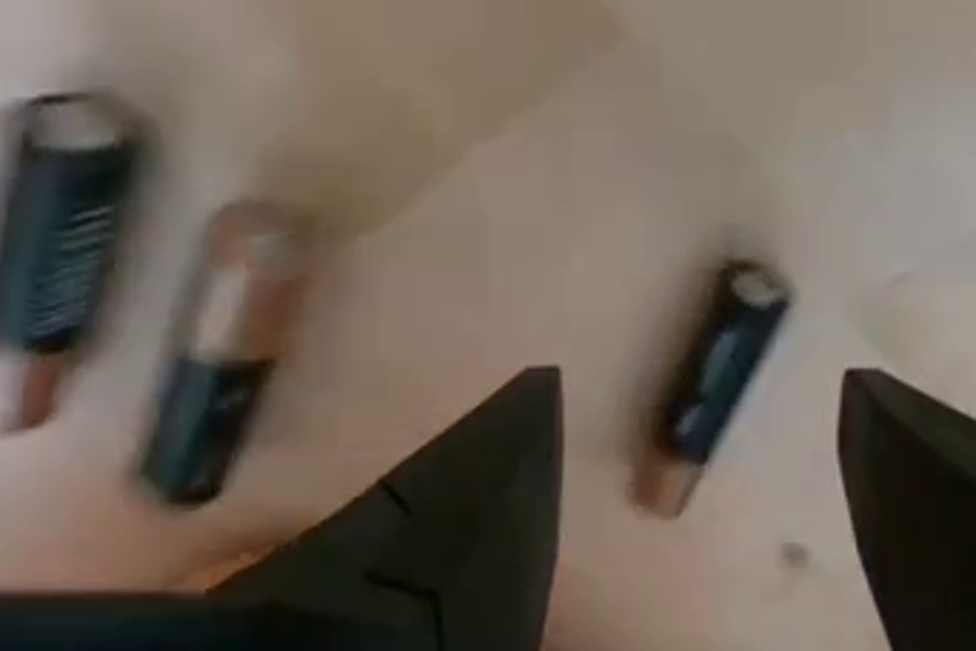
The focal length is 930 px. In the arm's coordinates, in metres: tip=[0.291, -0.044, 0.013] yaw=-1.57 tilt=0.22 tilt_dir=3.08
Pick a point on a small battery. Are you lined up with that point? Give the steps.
Small battery: at (712, 384)
Going straight down, the gripper lands at: (703, 302)
Offset right in the image: about 0.002 m
Offset up in the image: about -0.012 m
Image right, in the arm's axes = (cos(yaw), sin(yaw)) = (cos(-1.57), sin(-1.57)) = (0.001, -1.000)
Image up, in the arm's axes = (-sin(yaw), cos(yaw)) = (1.000, 0.001)
Move = offset right * image right + offset up * image up = 0.002 * (0.001, -1.000) + (-0.012) * (1.000, 0.001) = (-0.012, -0.002) m
Goal = tip + move = (0.291, -0.044) + (-0.012, -0.002) = (0.279, -0.046) m
Distance to move = sqrt((-0.012)^2 + (-0.002)^2) = 0.012 m
Lined up (within 0.02 m)? 0.012 < 0.02, so yes
